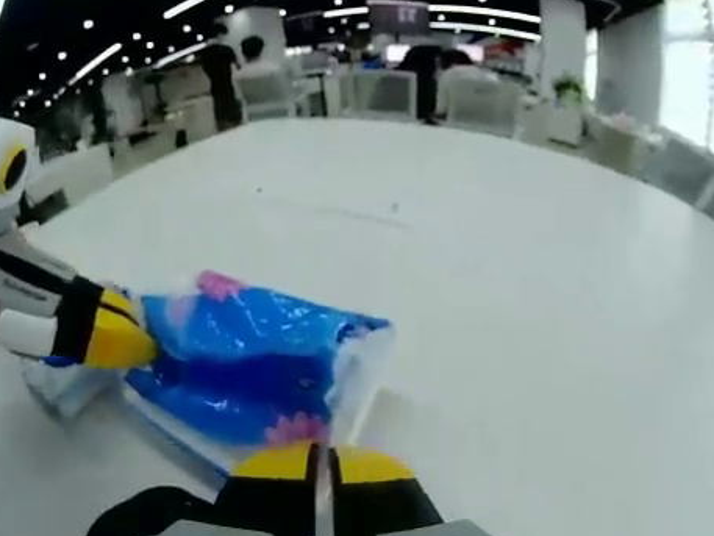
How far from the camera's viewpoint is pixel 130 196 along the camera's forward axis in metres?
0.53

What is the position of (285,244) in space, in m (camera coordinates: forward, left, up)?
(0.326, 0.071, 0.024)

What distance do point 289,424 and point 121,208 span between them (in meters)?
0.55

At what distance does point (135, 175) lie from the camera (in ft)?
2.16

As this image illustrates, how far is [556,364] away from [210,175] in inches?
23.51

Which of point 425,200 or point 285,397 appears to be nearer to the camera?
point 285,397

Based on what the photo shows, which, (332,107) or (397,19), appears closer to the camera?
(397,19)

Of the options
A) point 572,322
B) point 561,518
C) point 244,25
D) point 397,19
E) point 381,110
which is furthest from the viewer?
point 244,25

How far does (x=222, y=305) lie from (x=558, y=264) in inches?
11.99

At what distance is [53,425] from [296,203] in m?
0.36

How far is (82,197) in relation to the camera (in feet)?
4.95

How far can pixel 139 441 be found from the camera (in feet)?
0.48

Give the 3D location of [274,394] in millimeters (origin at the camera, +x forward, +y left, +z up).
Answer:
(139, 37, -57)

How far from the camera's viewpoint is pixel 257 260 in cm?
30.4

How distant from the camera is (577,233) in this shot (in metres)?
0.35

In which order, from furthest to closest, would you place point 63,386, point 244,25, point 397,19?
point 244,25, point 397,19, point 63,386

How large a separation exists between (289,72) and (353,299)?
2837 mm

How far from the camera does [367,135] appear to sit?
74.7 centimetres

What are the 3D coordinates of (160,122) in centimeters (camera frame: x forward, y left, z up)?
(484.3, 345.4, 276.0)

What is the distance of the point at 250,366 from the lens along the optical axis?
0.14 m

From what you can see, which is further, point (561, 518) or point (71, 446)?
point (71, 446)

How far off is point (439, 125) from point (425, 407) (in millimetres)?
2046

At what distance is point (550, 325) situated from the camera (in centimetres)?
22.3
